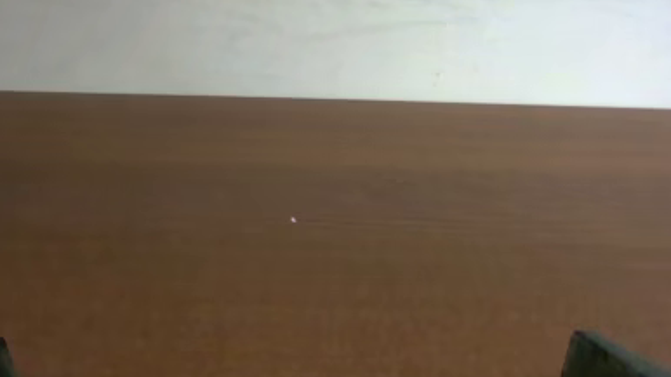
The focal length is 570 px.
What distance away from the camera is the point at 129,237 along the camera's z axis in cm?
40.0

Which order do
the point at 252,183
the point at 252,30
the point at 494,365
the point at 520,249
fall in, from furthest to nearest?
the point at 252,30 > the point at 252,183 > the point at 520,249 > the point at 494,365

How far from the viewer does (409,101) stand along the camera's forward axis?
0.636 metres

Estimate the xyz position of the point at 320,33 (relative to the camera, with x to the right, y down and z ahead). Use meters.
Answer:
(-0.016, -0.162, 0.587)

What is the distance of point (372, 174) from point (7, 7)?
414 millimetres

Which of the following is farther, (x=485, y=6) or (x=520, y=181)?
(x=485, y=6)

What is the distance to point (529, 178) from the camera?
19.99 inches

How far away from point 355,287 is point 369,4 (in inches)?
12.75

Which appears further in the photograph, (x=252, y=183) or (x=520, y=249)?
(x=252, y=183)

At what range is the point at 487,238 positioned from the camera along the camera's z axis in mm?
428

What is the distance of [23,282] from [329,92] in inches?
14.70

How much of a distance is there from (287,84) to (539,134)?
26.7 cm

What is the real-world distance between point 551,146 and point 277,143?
0.876 ft

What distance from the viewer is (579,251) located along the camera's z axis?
0.424m

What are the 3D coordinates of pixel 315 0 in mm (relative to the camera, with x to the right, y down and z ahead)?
(-21, -192, 569)

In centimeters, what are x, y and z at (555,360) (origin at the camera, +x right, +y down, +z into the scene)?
(12.4, 9.8, 33.4)

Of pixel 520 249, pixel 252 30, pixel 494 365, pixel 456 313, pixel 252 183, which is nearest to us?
pixel 494 365

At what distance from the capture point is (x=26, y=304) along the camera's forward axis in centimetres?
33.7

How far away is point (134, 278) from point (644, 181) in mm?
434

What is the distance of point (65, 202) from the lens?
0.431 metres

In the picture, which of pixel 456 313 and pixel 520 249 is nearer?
pixel 456 313

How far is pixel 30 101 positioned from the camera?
1.912 ft

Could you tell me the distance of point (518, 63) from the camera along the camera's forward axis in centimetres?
61.9
